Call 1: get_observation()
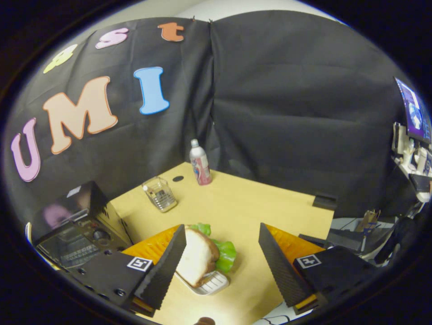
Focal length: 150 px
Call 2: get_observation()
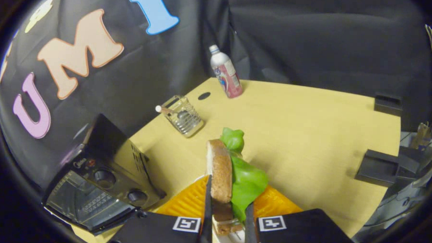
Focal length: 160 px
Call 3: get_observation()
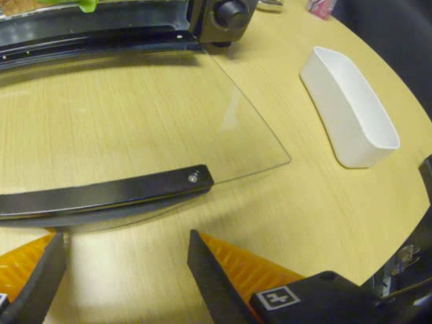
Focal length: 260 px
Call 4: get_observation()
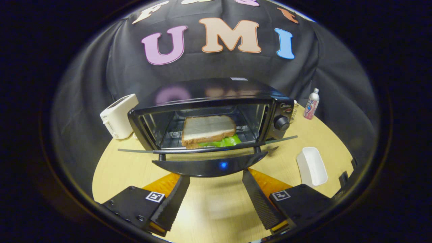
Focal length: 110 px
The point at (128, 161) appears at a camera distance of 0.255 metres.
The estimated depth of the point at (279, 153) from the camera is 0.294 metres.
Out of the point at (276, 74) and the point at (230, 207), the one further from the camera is the point at (276, 74).
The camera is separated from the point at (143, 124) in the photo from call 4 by 0.169 metres.
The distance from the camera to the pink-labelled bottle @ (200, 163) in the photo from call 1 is 0.538 metres.
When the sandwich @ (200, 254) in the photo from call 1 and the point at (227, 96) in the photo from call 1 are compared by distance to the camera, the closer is the sandwich @ (200, 254) in the photo from call 1.
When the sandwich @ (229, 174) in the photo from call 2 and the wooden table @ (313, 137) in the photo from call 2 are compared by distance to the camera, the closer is the sandwich.
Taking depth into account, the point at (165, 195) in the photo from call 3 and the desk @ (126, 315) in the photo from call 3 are 0.095 metres apart.
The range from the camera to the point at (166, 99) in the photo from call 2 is 0.736 metres.
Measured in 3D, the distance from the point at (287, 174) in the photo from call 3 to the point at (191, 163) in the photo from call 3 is 0.086 metres.
